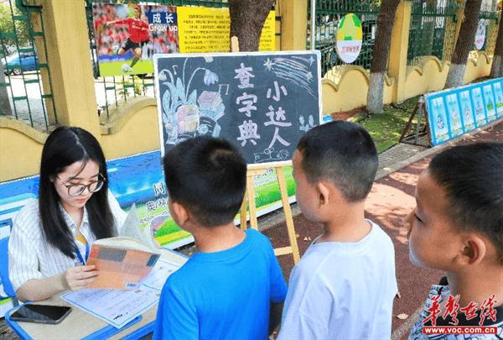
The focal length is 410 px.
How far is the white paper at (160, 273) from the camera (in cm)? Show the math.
Opposite edges: (142, 284), (179, 266)
Actual span parallel to the image plane ≈ 20.1 cm
Span in pixels = √((179 − 142)² + (284 − 266)²) = 41 px
Depth = focal length × actual span ÷ span in pixels = 410 × 20.1 ÷ 41 = 201.0 cm
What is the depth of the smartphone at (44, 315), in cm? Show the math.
Opposite edges: (13, 312), (67, 315)
Actual span parallel to the image plane ≈ 22.0 cm
Span in pixels = √((67 − 13)² + (315 − 312)²) = 54 px
Depth = focal length × actual span ÷ span in pixels = 410 × 22.0 ÷ 54 = 167.0 cm
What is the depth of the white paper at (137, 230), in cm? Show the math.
Opposite edges: (119, 232), (159, 247)
Actual span parallel to the image plane ≈ 18.7 cm
Span in pixels = √((159 − 119)² + (247 − 232)²) = 43 px
Depth = focal length × actual span ÷ span in pixels = 410 × 18.7 ÷ 43 = 178.3 cm
